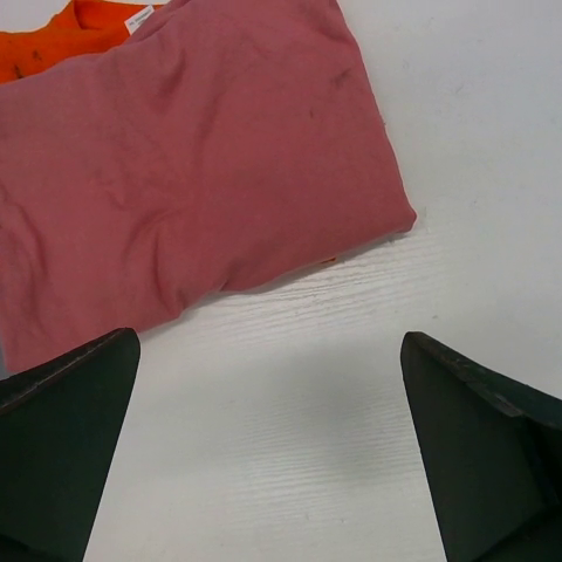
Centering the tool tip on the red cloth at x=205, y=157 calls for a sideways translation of 5.0cm to the left.
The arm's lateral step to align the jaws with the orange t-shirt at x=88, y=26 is 15.1cm to the left.
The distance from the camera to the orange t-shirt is 35.4cm.
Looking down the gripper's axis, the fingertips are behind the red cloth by 18.5cm.
